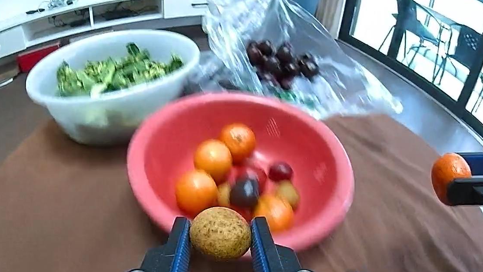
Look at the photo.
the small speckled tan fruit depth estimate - 4 inches
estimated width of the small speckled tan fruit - 1 inch
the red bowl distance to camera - 10 inches
